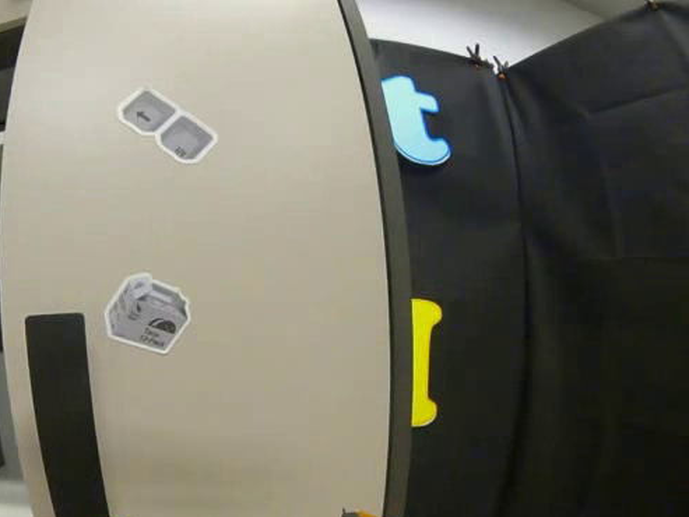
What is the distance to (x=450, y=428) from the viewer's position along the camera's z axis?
105.4 cm

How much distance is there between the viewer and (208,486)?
27.6 centimetres

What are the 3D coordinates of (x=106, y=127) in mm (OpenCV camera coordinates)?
(-174, -123, 299)

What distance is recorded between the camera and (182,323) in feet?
0.96

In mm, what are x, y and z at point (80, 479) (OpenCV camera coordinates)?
(-187, 184, 248)

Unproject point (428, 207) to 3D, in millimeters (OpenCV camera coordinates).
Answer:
(220, -151, 1143)

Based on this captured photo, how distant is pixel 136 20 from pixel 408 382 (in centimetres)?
41.9

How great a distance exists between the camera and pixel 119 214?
29.2 cm

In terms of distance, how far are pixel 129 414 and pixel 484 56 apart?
1589mm

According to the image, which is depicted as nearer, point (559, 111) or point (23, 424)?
point (23, 424)

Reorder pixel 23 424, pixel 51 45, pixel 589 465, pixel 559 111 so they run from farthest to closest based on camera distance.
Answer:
pixel 559 111
pixel 589 465
pixel 51 45
pixel 23 424

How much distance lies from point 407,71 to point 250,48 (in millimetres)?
1021

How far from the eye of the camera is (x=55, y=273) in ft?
0.89

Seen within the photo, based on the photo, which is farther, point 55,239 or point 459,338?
point 459,338

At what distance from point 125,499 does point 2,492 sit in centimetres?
35.7

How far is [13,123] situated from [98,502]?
35.6 centimetres

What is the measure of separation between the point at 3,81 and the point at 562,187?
47.33 inches

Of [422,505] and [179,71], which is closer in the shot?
[179,71]

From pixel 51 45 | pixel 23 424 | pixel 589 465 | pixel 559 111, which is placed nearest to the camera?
pixel 23 424

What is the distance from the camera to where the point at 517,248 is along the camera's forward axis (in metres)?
1.20

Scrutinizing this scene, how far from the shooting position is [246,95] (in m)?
0.33

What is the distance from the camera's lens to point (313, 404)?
307mm

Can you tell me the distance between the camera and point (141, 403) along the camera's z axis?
10.80 inches
